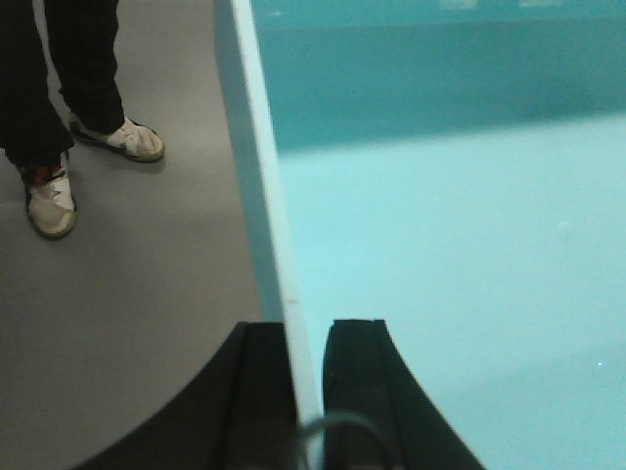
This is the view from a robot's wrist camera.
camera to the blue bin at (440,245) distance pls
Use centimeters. Looks like 21.6 cm.
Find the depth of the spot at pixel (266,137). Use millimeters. 130 mm or so.
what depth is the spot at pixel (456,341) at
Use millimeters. Estimated at 206 mm.
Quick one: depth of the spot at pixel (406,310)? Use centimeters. 20.1 cm.
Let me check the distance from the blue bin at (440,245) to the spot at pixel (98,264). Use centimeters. ~112.9 cm
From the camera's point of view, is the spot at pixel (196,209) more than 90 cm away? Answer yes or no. yes
